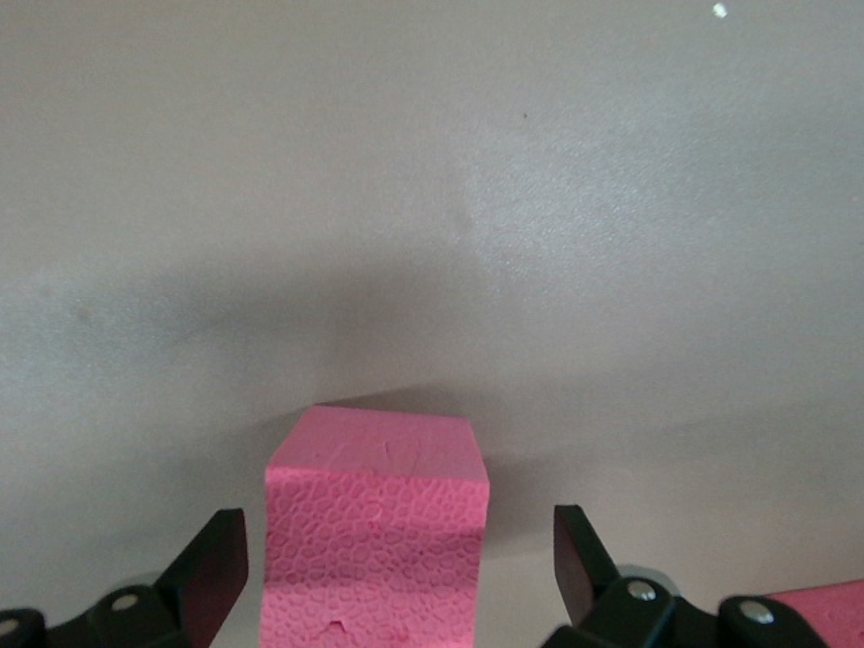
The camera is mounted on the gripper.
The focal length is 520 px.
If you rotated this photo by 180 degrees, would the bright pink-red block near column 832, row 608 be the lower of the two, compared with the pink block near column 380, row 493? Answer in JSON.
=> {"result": "no"}
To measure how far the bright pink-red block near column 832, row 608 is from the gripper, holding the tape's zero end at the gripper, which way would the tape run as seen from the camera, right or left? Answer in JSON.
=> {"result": "right"}
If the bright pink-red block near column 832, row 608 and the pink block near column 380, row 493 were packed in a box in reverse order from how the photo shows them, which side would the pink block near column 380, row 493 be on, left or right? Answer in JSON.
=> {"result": "right"}
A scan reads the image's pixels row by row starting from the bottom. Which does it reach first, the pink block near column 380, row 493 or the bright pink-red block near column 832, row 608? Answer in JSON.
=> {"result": "the bright pink-red block"}
